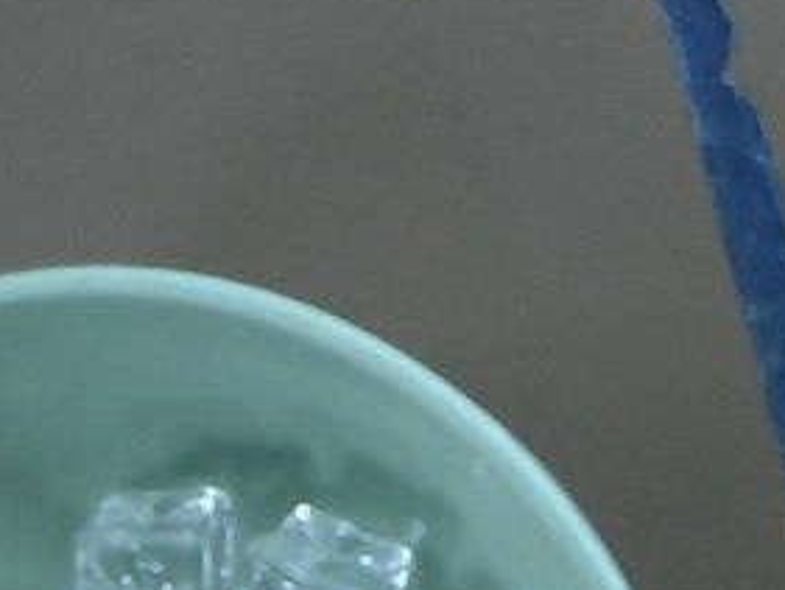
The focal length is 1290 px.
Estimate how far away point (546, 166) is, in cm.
19.1
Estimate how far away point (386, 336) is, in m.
0.192
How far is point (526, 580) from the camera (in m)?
0.183
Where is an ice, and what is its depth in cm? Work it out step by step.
Location: (152, 555)
Edges: (76, 570), (233, 570)
Size in pixels = 233 - 76 = 157 px
Real size: about 2.2 cm
Distance = focal length * real size / size in pixels = 1290 * 2.2 / 157 = 18.1 cm
